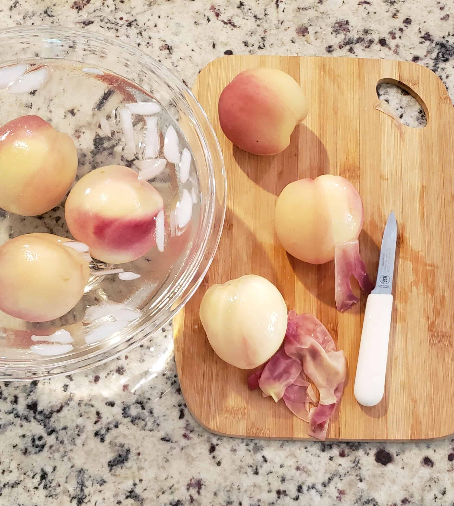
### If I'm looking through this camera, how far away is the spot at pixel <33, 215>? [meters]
0.660

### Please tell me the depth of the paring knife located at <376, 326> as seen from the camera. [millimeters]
675

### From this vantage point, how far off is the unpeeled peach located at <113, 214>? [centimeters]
62.3

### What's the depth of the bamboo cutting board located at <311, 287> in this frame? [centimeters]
69.6

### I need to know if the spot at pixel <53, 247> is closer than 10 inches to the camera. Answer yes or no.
no

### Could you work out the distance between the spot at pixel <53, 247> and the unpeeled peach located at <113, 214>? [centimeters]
5.9

